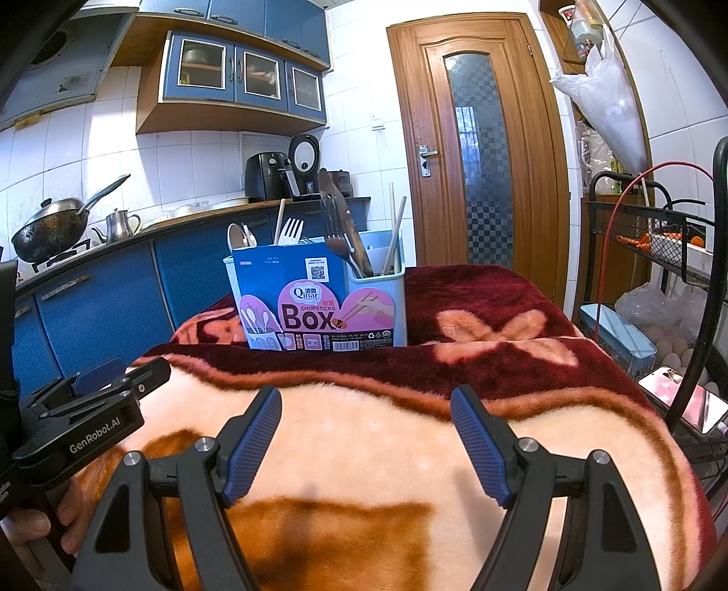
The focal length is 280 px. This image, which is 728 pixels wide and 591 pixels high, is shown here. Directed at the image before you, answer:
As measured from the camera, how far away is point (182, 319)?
2.271ft

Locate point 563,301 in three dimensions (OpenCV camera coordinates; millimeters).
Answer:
(1082, -78, 1236)

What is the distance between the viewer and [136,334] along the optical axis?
563 millimetres

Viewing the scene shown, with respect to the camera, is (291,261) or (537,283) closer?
(291,261)

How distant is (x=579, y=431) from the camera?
0.131 meters

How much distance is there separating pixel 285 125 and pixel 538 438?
69.59 inches

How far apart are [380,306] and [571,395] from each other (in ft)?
0.615

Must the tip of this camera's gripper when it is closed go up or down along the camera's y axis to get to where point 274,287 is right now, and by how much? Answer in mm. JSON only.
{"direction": "up", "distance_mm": 64}

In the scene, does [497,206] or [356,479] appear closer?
[356,479]

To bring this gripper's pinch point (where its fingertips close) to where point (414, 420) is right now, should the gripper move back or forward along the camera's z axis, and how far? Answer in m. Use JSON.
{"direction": "forward", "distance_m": 0.047}

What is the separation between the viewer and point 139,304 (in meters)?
0.565

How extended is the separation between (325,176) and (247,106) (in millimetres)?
1234

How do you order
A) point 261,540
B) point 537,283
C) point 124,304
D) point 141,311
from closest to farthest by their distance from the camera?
point 261,540
point 124,304
point 141,311
point 537,283

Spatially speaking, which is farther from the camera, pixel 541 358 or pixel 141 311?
pixel 141 311

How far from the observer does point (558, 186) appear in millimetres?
1041

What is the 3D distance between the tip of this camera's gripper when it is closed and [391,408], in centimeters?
7.2

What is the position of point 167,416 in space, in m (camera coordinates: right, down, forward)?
(-0.177, 0.091, 0.193)

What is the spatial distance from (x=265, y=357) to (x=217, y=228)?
0.684 meters

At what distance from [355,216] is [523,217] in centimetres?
91.6

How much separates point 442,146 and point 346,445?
4.932 feet

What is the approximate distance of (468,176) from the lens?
4.083ft

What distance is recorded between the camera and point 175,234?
25.14 inches

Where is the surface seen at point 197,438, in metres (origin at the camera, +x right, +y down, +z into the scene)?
(-0.128, 0.094, 0.172)

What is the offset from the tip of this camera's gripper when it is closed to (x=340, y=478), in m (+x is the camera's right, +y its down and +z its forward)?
(-0.015, 0.056, 0.010)

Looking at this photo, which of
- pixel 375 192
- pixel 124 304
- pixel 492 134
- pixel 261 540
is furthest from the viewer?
pixel 375 192

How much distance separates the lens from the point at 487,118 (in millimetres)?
1061

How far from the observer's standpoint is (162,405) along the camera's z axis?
0.208m
